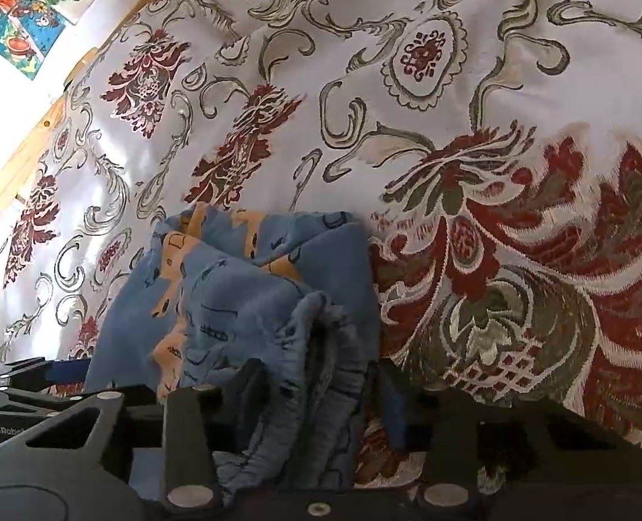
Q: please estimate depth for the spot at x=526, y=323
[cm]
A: Approximately 13.1 centimeters
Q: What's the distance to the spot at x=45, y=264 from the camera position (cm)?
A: Approximately 47.0 centimeters
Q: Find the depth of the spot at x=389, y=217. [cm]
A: Approximately 18.4 centimeters
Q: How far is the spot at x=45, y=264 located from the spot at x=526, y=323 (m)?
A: Approximately 0.535 meters
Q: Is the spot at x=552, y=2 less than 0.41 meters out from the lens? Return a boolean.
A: True
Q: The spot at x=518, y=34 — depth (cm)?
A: Approximately 19.4 centimeters
